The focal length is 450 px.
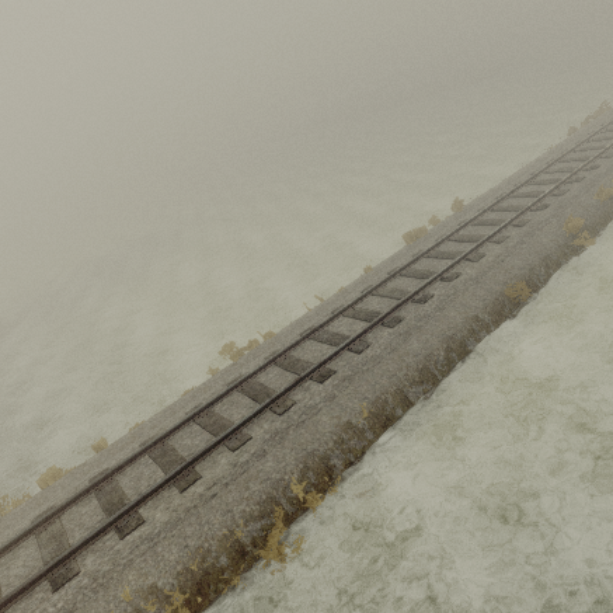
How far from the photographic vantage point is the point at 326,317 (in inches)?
569

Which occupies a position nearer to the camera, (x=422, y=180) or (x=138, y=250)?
(x=422, y=180)

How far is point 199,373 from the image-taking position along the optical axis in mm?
15829

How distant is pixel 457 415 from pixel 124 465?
803cm

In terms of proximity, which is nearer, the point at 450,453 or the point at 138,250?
the point at 450,453

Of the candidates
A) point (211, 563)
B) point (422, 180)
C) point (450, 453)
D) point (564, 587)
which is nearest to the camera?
point (564, 587)

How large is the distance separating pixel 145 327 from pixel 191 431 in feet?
38.3

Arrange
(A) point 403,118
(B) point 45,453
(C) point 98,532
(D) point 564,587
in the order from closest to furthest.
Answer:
(D) point 564,587, (C) point 98,532, (B) point 45,453, (A) point 403,118

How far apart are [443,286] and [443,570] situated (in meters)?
8.42

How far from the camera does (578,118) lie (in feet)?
108

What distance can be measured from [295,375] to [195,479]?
12.6 ft

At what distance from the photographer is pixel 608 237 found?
1608cm

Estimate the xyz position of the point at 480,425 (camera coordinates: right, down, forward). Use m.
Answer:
(3.86, 2.71, 10.37)

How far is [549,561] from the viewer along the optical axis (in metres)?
7.32

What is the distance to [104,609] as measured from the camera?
7.28m

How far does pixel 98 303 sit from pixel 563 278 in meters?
24.1

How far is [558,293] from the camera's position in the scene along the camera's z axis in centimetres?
1405

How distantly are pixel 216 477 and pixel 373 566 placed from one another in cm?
355

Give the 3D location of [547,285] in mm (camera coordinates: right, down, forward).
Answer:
(7083, -586, 14094)

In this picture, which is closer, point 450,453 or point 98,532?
point 98,532

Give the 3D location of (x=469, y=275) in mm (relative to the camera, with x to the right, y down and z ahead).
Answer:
(4895, -908, 14305)
